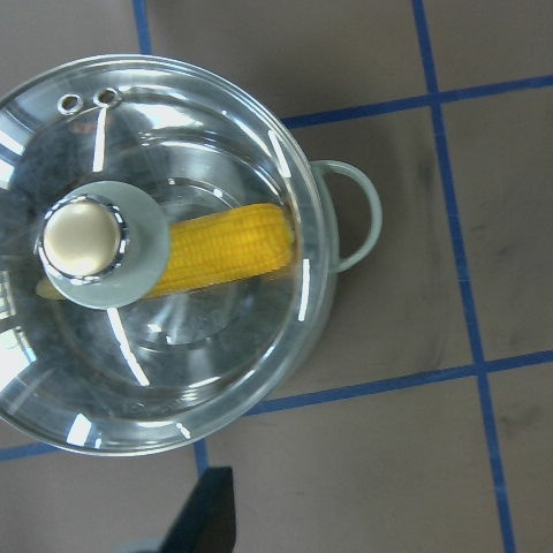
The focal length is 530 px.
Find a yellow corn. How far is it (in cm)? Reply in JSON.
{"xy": [241, 242], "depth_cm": 36.1}
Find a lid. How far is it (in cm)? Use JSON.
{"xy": [146, 375], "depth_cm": 39.1}
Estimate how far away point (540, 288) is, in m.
0.459
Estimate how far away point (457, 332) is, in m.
0.456
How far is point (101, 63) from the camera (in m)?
0.322
